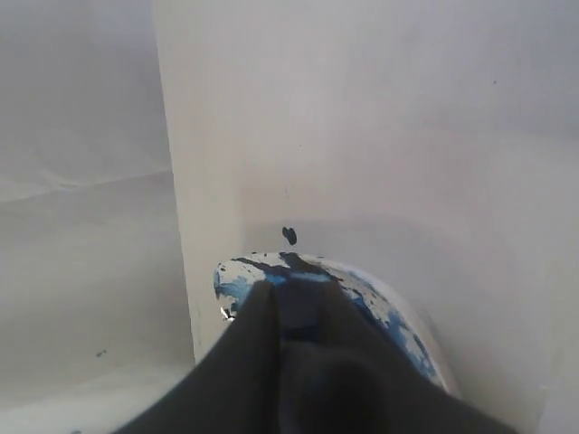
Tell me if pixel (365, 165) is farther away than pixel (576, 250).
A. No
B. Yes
B
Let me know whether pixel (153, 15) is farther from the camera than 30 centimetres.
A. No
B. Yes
B
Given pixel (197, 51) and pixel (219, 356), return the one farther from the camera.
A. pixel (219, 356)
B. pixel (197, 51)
B
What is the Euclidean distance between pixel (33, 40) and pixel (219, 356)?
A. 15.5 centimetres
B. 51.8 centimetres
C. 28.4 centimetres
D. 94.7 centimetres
B
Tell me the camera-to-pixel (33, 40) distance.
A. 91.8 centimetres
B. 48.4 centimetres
B
